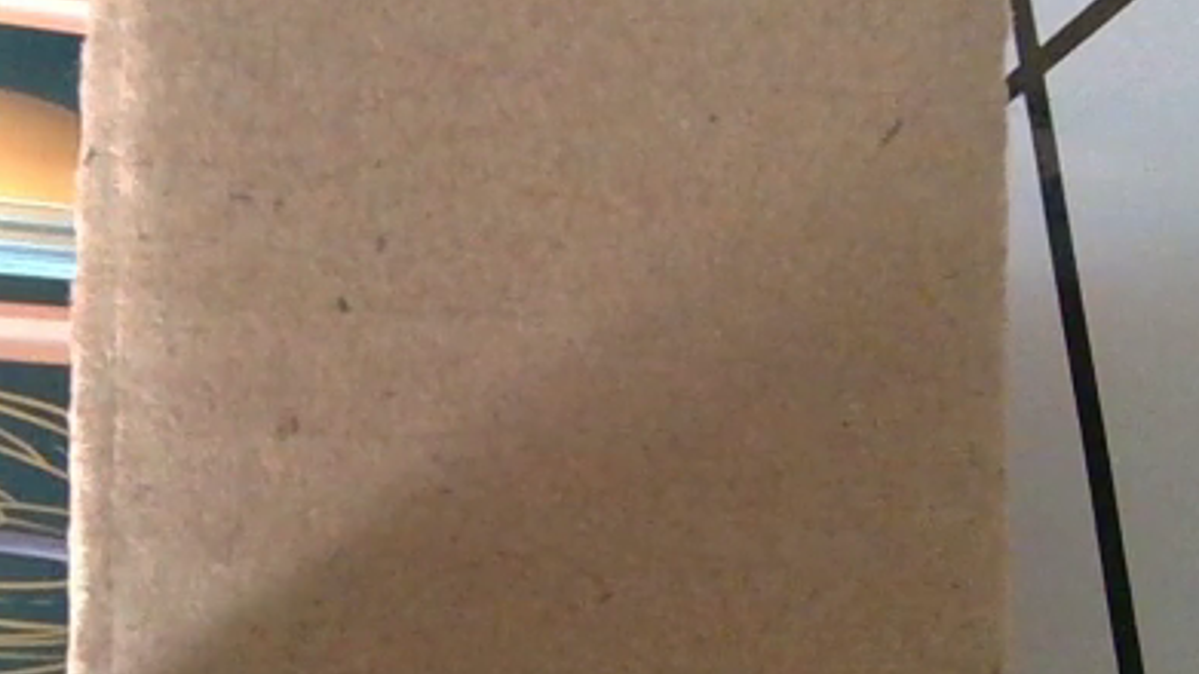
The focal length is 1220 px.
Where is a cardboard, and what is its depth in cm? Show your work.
Location: (541, 292)
Opposite edges: (76, 473), (999, 487)
Size in the image = √((999 − 76)² + (487 − 473)²) = 923 px
Physical size ≈ 5.1 cm
Depth = focal length × physical size ÷ size in the image = 1220 × 5.1 ÷ 923 = 6.7 cm
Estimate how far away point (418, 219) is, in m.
0.07
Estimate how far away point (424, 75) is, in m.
0.07
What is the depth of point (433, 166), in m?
0.07
